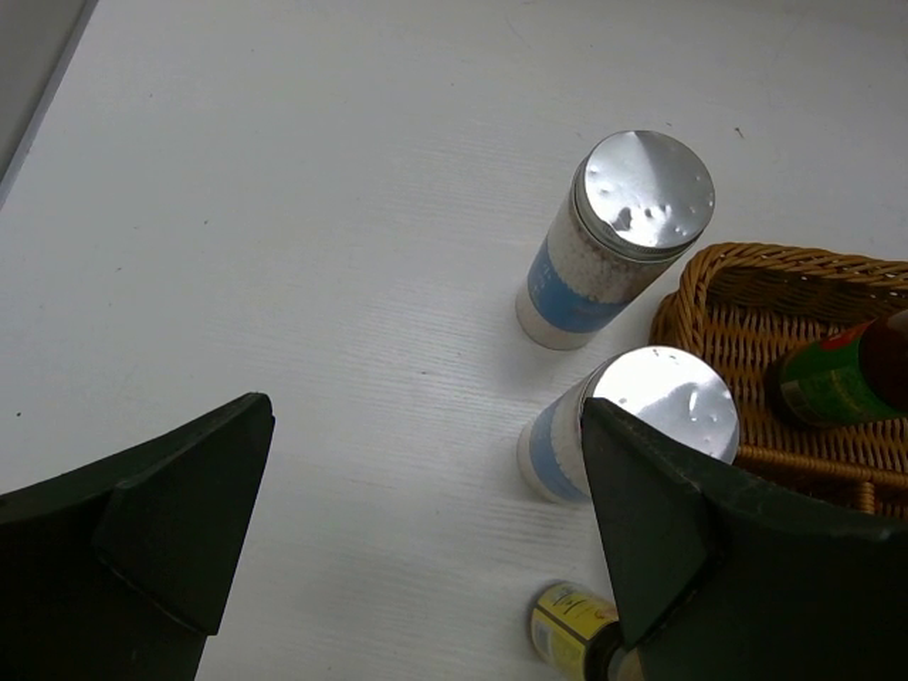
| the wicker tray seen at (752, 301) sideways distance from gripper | Right: 8.1 in. |
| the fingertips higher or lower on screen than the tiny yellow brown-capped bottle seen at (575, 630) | Higher. |
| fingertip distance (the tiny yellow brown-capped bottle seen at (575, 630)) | 6.2 in. |
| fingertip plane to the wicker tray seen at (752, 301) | 6.8 in. |
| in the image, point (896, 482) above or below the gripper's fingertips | Below. |
